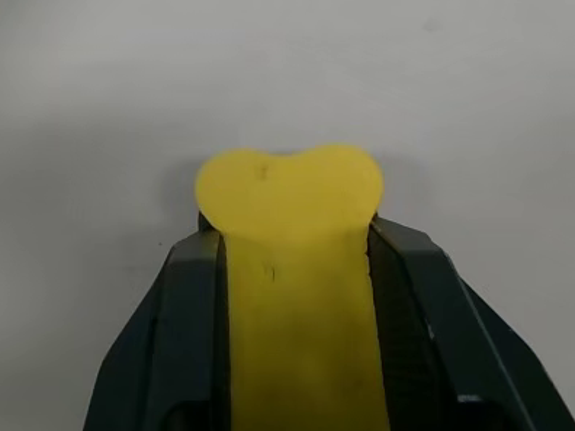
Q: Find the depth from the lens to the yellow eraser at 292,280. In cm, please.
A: 9.3
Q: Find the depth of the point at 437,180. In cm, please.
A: 11.9
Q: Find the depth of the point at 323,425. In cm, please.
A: 8.5
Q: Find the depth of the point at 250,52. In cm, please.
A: 12.8
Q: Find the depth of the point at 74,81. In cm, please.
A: 11.9
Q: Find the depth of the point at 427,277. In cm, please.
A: 7.7
